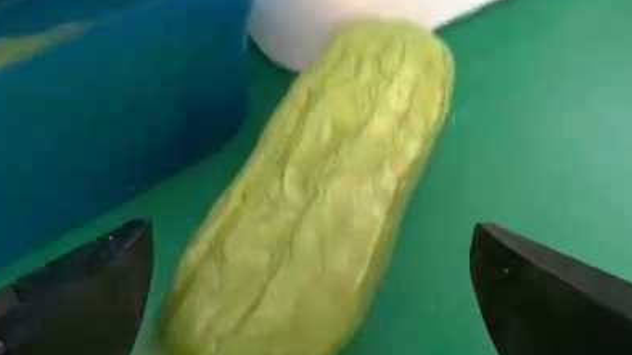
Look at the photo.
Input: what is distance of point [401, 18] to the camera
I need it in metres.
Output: Maybe 0.161 metres.
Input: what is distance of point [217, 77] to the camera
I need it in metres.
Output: Maybe 0.129 metres.
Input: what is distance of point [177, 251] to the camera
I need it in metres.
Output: Maybe 0.139 metres.
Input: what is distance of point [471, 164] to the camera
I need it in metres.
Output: Maybe 0.148 metres.
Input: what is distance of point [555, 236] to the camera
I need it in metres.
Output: Maybe 0.138 metres.
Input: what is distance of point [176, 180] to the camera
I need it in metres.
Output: Maybe 0.150 metres.
